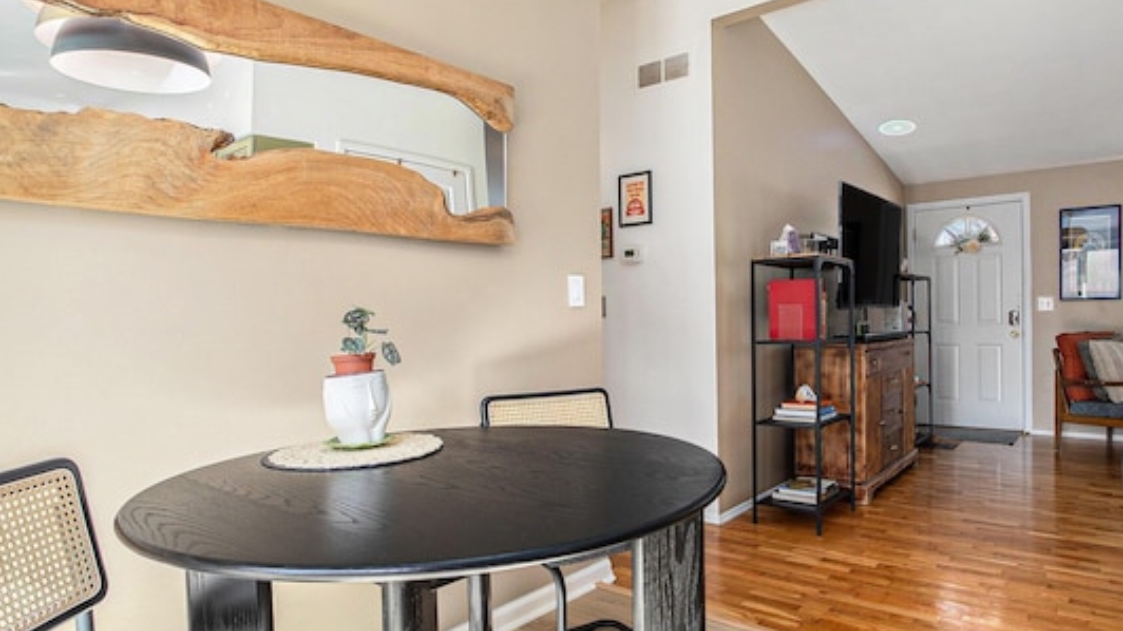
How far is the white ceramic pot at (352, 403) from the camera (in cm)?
136.6
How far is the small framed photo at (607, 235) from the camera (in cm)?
361.5
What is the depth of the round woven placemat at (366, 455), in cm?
132.6
